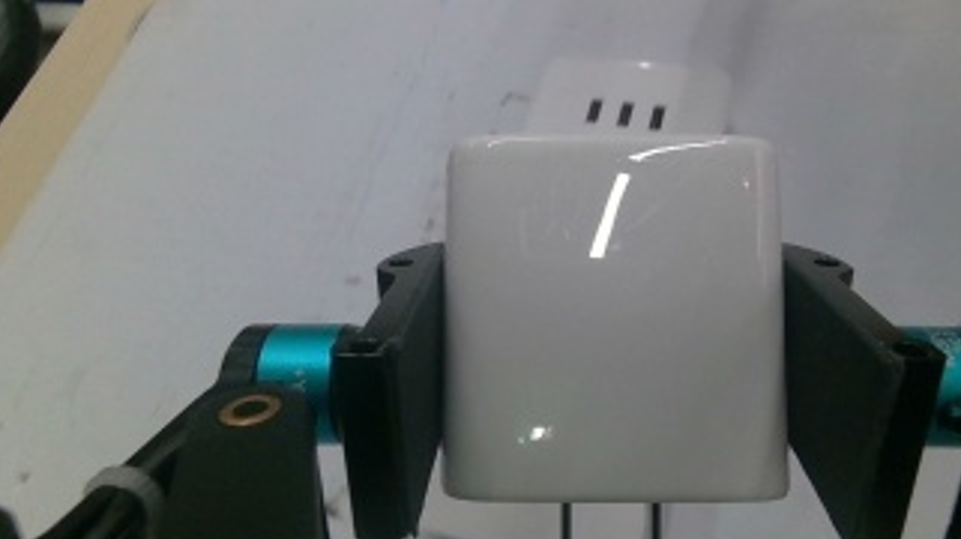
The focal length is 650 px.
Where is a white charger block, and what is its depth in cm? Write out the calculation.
Pixel: (615, 387)
Opposite edges: (615, 136), (615, 501)
Size in pixels = 501 - 136 = 365 px
Actual size ~ 5.4 cm
Depth = focal length * actual size / size in pixels = 650 * 5.4 / 365 = 9.6 cm
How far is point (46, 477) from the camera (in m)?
0.291
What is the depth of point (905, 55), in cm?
30.5
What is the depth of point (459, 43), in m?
0.356
